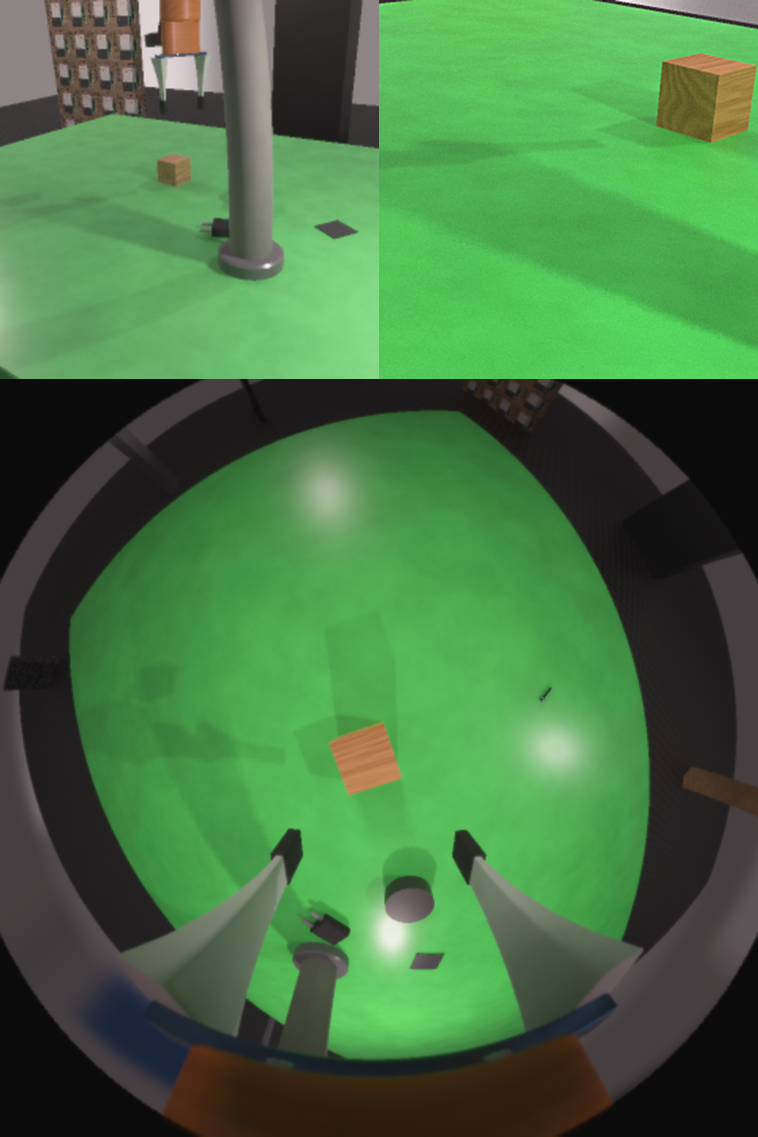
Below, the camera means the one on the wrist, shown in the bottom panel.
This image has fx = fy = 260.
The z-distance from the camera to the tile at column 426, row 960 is 31.8 centimetres.
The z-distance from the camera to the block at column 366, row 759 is 21.4 centimetres.
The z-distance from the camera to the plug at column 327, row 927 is 28.5 centimetres.
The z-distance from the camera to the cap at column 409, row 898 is 26.7 centimetres.
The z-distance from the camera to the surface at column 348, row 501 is 20.6 centimetres.
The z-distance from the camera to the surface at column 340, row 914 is 30.2 centimetres.
